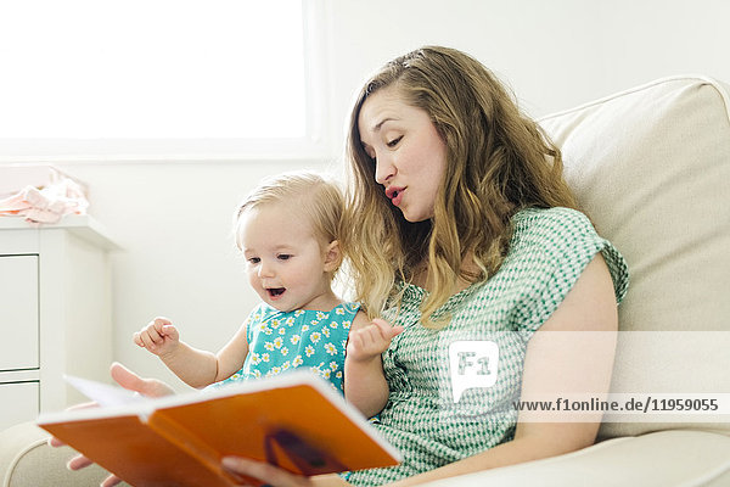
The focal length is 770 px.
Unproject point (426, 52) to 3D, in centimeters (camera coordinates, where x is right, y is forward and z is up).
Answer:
(9, 116, 29)

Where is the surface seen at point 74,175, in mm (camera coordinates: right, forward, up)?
(-785, 2082, 183)

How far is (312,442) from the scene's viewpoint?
68cm

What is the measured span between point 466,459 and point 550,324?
181 millimetres

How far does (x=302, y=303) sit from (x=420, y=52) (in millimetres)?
426

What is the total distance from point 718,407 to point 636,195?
29 cm

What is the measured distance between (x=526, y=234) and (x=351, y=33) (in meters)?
1.38

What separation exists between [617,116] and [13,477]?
3.18 ft

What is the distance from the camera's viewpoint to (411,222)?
4.07 ft

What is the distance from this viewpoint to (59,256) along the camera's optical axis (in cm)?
149

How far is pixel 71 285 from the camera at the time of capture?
1566mm

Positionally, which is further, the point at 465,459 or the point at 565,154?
the point at 565,154

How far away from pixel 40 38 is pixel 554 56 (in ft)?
4.91

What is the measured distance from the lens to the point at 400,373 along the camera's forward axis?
107cm

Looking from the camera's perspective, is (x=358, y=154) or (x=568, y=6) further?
(x=568, y=6)

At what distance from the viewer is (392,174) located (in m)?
1.12

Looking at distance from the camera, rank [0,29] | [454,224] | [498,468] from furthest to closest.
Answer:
[0,29] > [454,224] > [498,468]

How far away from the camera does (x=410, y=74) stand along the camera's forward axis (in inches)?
44.4

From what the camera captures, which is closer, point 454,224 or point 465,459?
point 465,459

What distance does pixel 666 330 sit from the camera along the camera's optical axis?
890 mm

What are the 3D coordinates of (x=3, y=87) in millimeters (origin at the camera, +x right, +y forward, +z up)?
(-1023, 2176, 442)

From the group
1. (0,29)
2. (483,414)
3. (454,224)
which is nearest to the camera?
(483,414)

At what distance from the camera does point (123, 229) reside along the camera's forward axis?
209 centimetres
